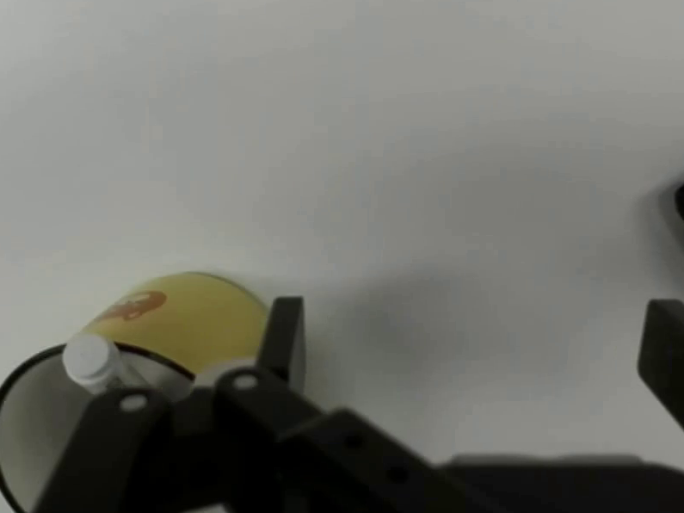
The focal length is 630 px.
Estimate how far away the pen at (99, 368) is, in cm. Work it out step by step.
Real span: about 1.6 cm
Endpoints: (79, 385), (120, 352)
Span in the image = sqrt((120 - 79)^2 + (385 - 352)^2) = 53 px
Distance = focal length * real span / span in the image = 630 * 1.6 / 53 = 19.0 cm
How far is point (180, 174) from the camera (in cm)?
27.8
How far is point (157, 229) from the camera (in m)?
0.288
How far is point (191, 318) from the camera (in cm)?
24.4
